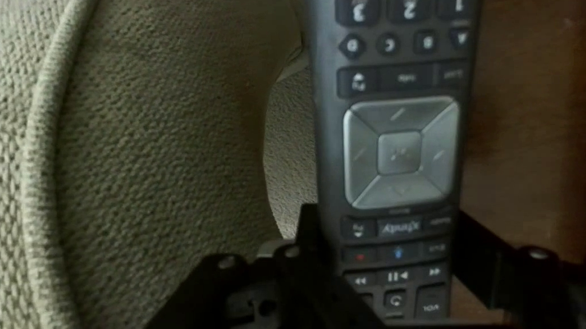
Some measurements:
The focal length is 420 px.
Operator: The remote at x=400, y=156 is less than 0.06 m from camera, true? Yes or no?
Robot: No.
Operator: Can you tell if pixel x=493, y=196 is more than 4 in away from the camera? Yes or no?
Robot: Yes.
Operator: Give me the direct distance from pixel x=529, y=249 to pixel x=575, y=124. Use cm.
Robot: ~7.6 cm.
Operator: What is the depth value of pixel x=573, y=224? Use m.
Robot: ~0.185 m.
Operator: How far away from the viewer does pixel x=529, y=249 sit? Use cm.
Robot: ~12.4 cm.
